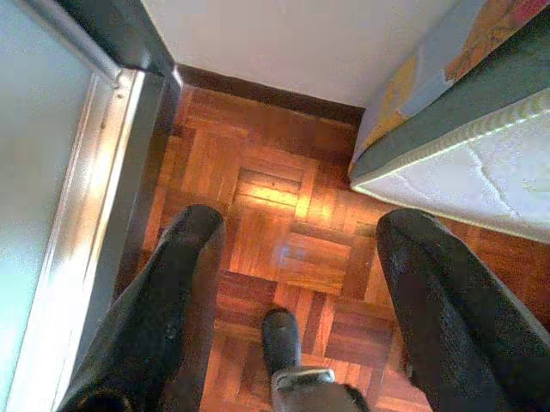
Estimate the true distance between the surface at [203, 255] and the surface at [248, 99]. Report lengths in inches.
roughly 25.4 inches
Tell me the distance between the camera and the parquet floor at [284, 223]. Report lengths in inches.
roughly 26.8 inches
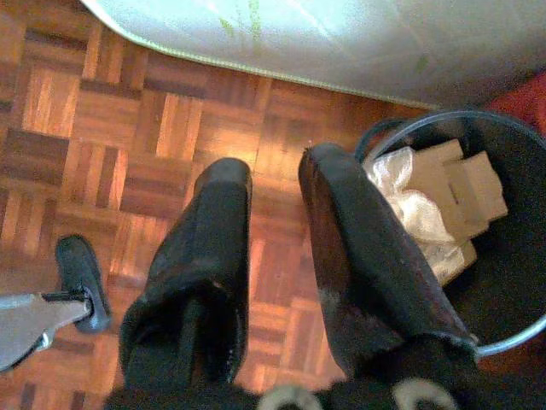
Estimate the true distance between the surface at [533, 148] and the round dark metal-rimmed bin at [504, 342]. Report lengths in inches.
roughly 8.9 inches
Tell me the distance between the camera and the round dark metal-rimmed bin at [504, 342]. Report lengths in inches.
roughly 15.4 inches
